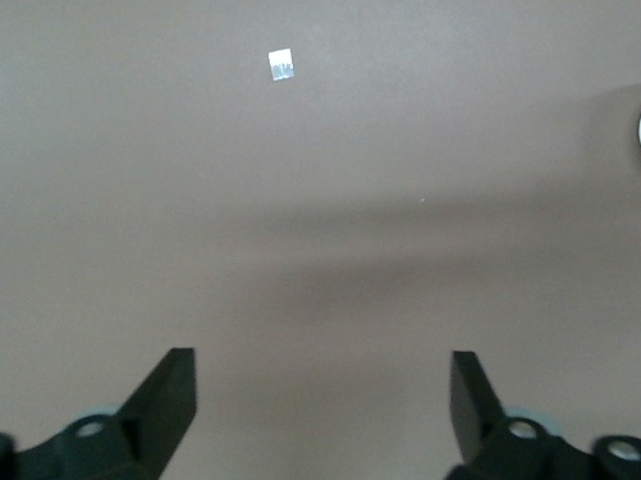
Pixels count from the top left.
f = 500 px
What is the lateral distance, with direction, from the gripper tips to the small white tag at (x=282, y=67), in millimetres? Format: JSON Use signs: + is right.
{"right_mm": -73}
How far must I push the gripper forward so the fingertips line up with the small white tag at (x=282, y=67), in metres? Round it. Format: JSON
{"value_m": 0.40}
